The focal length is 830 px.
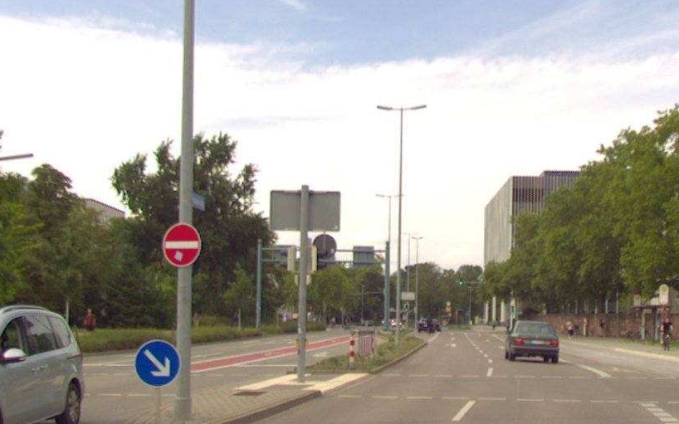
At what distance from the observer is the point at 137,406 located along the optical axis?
14.5 metres

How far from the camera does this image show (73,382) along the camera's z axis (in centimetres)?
1170

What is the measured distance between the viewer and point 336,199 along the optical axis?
1996 centimetres

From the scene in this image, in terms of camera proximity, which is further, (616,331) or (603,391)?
(616,331)

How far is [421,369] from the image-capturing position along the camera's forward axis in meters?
24.2

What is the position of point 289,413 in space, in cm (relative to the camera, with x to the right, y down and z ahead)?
(-80, 314, 1308)

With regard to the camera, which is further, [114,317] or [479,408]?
[114,317]

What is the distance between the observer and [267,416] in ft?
40.9

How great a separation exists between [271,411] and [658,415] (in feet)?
20.0

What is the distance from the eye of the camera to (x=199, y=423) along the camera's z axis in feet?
35.1

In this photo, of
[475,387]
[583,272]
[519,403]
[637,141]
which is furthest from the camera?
[637,141]

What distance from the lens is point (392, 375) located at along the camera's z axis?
71.2 feet

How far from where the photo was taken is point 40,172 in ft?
188

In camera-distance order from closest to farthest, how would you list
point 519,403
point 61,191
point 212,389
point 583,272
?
1. point 519,403
2. point 212,389
3. point 61,191
4. point 583,272

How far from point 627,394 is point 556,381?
11.1 feet

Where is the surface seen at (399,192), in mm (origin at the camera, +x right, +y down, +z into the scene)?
(3155, -934, 43346)

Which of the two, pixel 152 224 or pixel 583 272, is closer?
pixel 583 272

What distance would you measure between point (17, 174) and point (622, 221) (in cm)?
5007

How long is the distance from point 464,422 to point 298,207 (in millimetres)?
9251

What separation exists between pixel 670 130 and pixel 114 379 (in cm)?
5436

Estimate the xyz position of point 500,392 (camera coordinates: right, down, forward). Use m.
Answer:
(3.29, 3.58, 16.48)

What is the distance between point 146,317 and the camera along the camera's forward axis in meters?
69.7

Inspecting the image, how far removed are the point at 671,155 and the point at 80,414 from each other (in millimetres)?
68750
